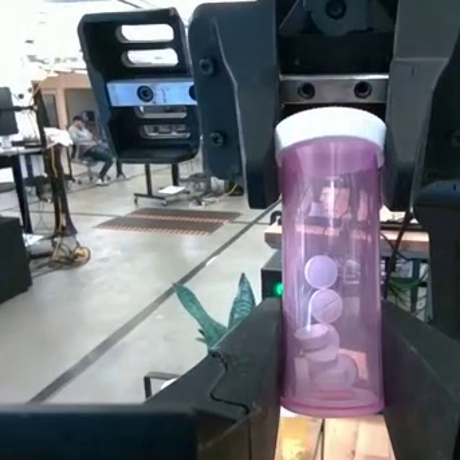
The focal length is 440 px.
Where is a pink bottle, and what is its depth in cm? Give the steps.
Pixel: (329, 140)
Edges: (329, 107), (329, 416)
Size in pixels = 416 − 107 = 309 px
Real size ≈ 6.8 cm
Depth = focal length × real size ÷ size in pixels = 440 × 6.8 ÷ 309 = 9.7 cm
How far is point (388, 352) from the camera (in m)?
0.089
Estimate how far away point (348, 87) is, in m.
0.147
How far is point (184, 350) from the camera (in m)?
2.491
